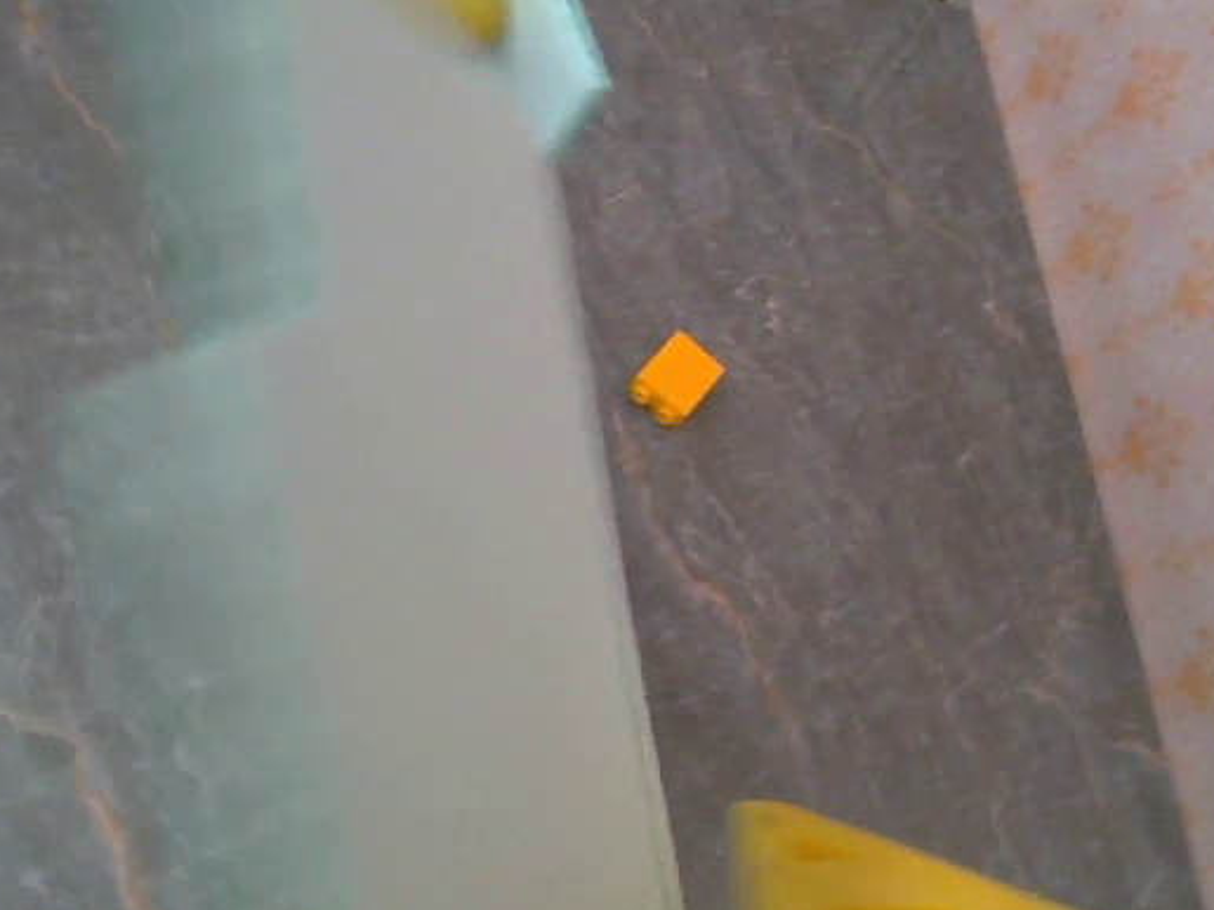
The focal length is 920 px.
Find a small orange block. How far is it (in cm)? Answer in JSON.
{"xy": [682, 378], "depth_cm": 46.3}
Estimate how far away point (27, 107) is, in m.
0.40
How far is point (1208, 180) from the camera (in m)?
0.53
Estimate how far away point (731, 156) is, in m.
0.55
